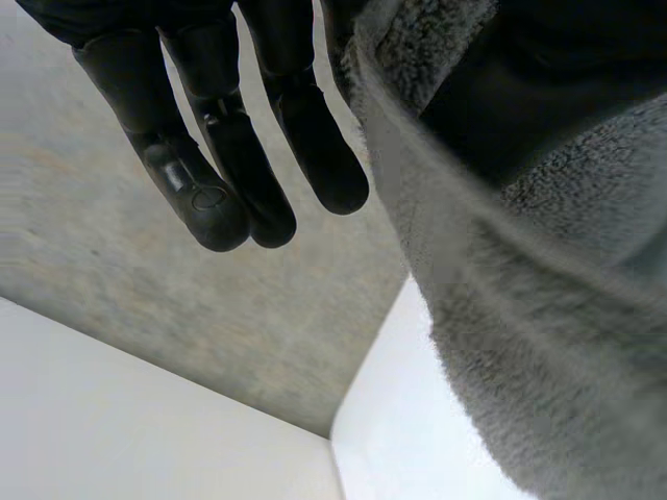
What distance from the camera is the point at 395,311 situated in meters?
0.682

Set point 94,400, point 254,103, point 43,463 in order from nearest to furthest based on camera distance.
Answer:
point 43,463 → point 94,400 → point 254,103

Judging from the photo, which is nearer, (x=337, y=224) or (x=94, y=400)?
(x=94, y=400)

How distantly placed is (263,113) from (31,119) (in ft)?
1.119

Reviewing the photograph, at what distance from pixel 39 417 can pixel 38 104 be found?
44.9 cm

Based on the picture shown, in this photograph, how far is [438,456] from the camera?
1.311ft

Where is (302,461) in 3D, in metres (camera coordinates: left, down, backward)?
(0.046, 0.304, -0.592)

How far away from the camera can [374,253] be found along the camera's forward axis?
698 millimetres

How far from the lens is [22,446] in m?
0.393

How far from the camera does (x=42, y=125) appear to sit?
0.606 metres

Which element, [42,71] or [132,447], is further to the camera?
[42,71]

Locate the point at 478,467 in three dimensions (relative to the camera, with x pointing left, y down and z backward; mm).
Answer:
(-122, 181, -344)

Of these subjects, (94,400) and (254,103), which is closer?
(94,400)

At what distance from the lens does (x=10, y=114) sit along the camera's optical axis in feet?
1.964

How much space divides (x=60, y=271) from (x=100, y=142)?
20.9cm

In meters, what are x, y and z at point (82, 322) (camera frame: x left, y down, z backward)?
(0.397, 0.109, -0.640)

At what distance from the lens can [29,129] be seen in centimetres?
60.4

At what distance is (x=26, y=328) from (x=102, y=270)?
12.5cm

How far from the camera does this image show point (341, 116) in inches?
26.22

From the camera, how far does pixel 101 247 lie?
63.3cm

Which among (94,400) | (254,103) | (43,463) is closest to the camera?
(43,463)

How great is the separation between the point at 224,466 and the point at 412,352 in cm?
27.7

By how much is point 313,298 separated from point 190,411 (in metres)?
0.252
